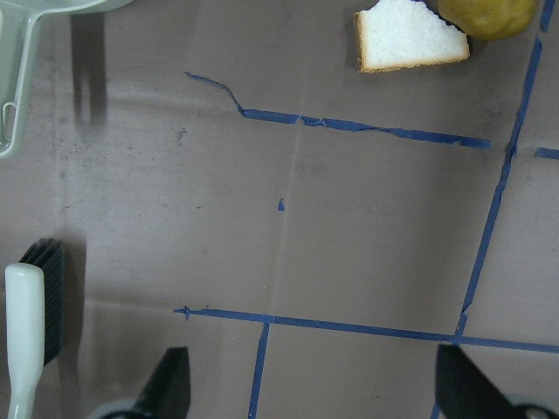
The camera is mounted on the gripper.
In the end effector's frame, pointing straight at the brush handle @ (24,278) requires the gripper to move down.
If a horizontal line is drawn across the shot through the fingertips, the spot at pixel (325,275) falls above it.
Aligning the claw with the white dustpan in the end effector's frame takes 23.9 cm left and 20.3 cm up.
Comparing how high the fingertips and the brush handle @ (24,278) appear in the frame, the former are lower.
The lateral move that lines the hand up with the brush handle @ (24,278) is 27.4 cm left.
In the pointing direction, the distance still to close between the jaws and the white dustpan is 21.4 cm.
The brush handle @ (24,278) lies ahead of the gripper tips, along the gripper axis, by 24.7 cm.
